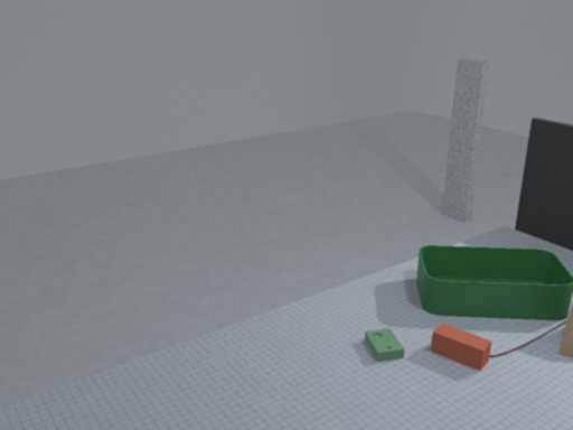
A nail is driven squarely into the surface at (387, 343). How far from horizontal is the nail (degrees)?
90
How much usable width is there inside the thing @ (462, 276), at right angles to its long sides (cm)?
17
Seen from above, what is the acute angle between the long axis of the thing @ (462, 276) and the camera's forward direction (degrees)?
85
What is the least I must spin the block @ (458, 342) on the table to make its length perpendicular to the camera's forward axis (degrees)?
39
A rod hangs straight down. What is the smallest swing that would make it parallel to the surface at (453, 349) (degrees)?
0
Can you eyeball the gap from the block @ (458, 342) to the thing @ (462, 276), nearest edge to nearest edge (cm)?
10
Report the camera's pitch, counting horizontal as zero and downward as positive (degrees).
22
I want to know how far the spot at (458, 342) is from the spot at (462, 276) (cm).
33
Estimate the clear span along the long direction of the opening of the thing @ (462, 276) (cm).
29
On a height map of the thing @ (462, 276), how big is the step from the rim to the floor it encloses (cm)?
8
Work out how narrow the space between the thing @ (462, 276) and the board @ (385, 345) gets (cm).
13
